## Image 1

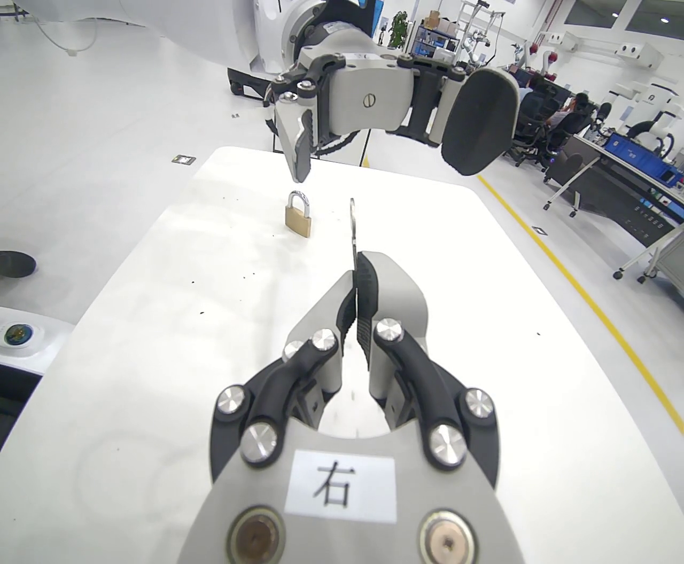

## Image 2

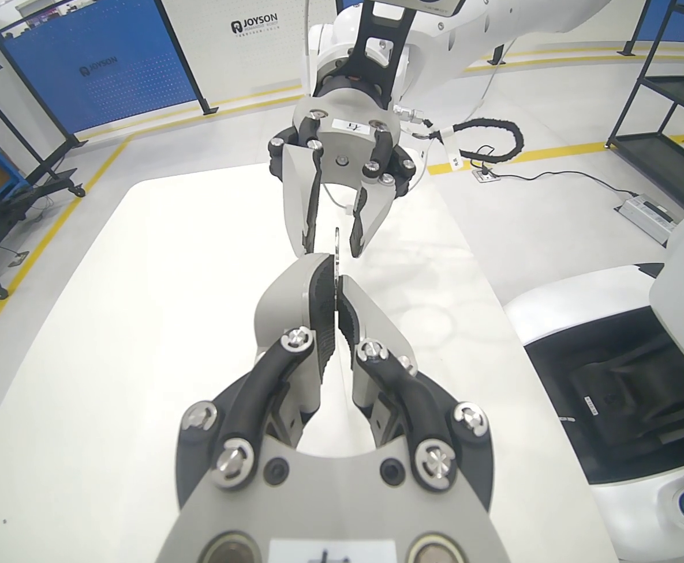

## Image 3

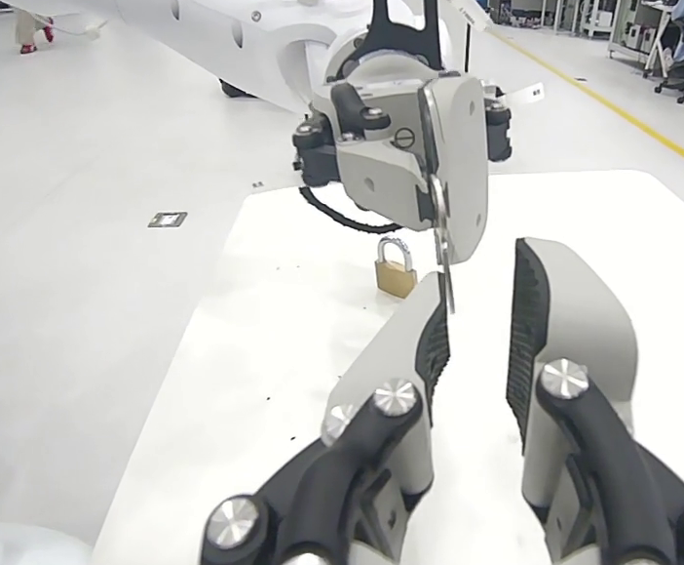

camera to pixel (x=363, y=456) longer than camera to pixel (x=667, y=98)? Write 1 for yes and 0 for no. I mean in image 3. 0
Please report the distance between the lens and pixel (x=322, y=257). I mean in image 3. about 53.5 cm
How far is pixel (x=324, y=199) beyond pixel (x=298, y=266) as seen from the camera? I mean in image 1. about 13.1 cm
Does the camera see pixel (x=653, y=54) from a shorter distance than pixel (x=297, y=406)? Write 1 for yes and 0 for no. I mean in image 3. 0
